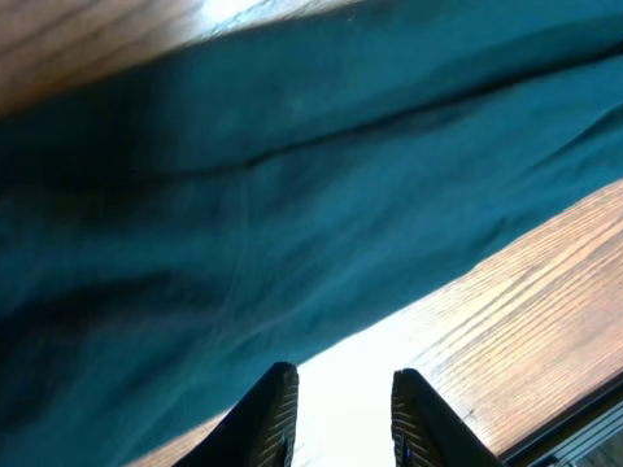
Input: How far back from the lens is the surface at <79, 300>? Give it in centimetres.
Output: approximately 13.8 centimetres
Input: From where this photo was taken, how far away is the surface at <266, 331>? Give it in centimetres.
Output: approximately 17.4 centimetres
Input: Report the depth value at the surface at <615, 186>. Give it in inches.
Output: approximately 8.9 inches
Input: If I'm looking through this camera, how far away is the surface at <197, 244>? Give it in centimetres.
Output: approximately 14.1 centimetres
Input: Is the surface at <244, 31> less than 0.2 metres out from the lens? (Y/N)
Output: Y
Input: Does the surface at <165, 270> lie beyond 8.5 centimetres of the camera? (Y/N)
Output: Y
